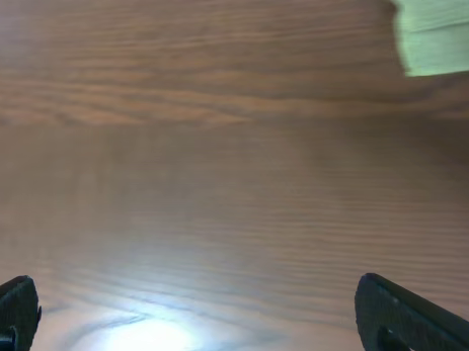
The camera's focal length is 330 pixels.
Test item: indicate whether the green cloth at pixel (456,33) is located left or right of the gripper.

Looks like right.

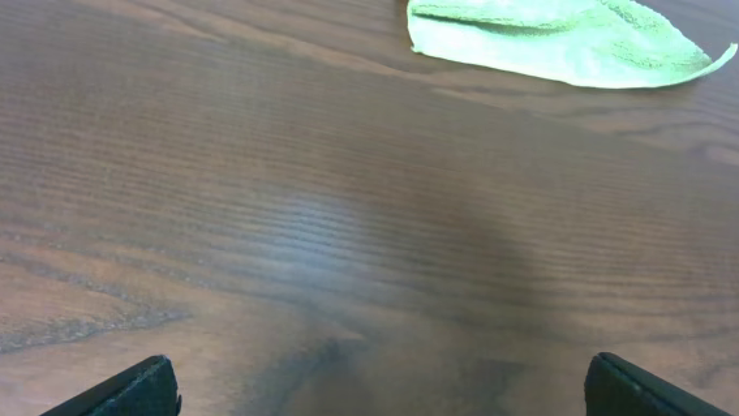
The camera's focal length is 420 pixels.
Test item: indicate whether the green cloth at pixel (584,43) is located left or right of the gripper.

Looks like right.

